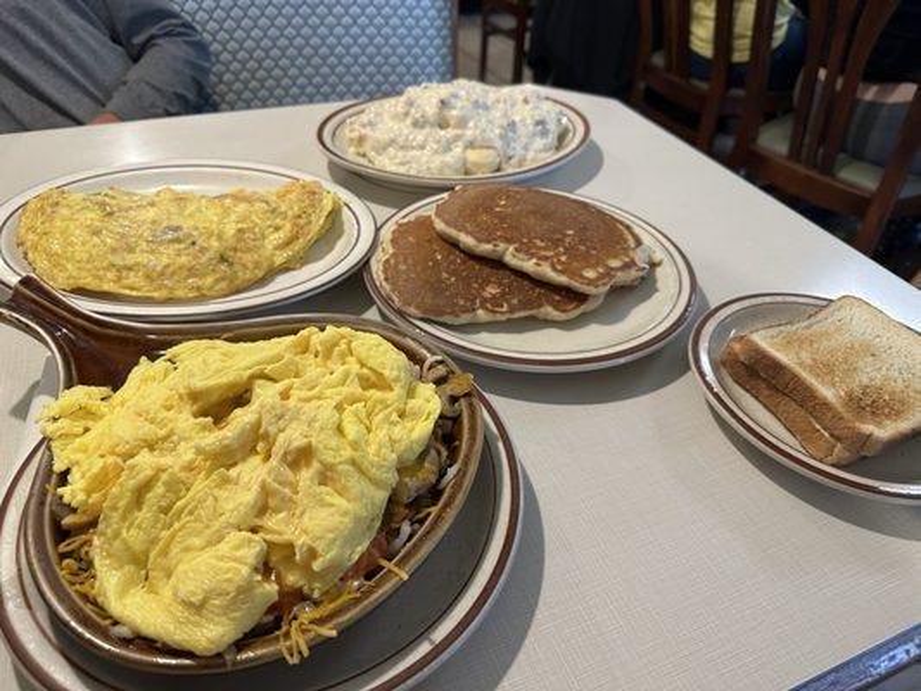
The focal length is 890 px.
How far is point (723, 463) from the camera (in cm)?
54.7
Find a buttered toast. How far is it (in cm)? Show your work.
Pixel: (835, 379)
Endpoints: (724, 351), (920, 399)
Apparent size = sqrt((920 - 724)^2 + (399 - 351)^2) = 202 px
True size: about 12.7 cm
Depth = focal length * true size / apparent size = 890 * 12.7 / 202 = 56.0 cm
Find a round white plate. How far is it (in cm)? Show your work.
Pixel: (576, 335)
Endpoints: (389, 318), (693, 304)
Apparent size = sqrt((693 - 389)^2 + (318 - 304)^2) = 304 px
True size: about 20.9 cm
Depth = focal length * true size / apparent size = 890 * 20.9 / 304 = 61.2 cm
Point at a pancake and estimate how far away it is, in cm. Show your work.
Pixel: (463, 282)
Endpoints: (375, 258), (597, 306)
Apparent size = sqrt((597 - 375)^2 + (306 - 258)^2) = 227 px
True size: about 15.9 cm
Depth = focal length * true size / apparent size = 890 * 15.9 / 227 = 62.3 cm
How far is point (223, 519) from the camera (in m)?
0.42
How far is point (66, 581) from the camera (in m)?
0.41
